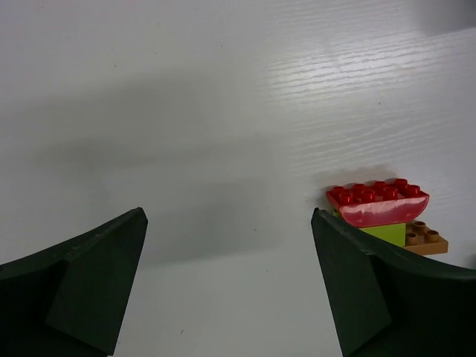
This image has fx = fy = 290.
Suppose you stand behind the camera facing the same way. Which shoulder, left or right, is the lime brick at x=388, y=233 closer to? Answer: Right.
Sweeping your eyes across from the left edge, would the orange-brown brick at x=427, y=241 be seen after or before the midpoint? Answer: After.
